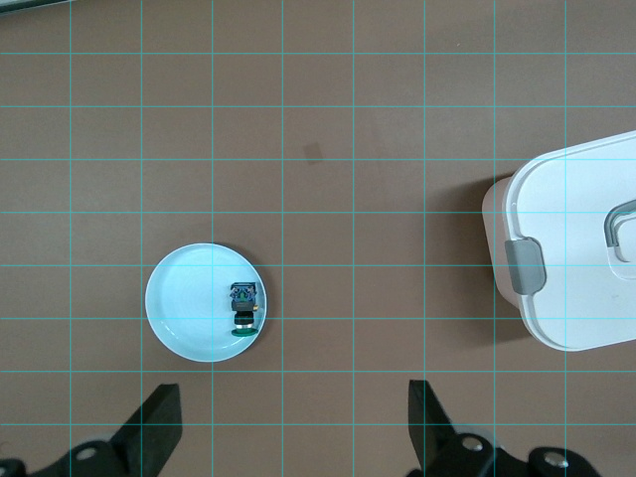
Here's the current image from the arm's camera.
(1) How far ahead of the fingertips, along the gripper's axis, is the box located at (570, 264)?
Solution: 269 mm
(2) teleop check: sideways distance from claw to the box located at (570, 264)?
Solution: right: 291 mm
